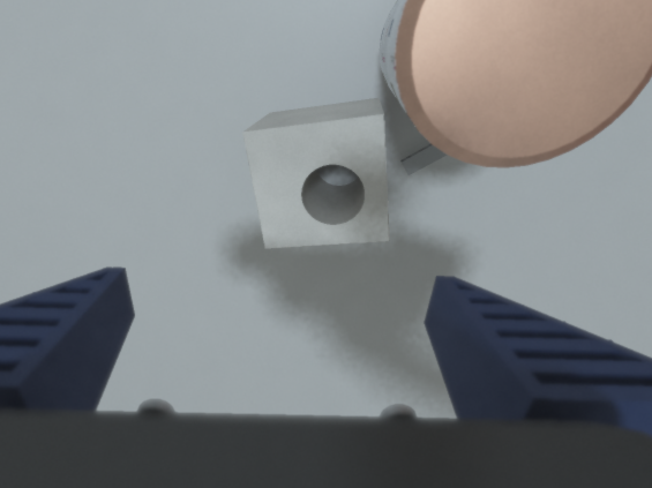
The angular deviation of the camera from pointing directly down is 27°.
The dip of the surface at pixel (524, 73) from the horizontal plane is 0°.
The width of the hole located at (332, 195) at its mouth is 3.0cm.
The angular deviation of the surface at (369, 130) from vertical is 90°.
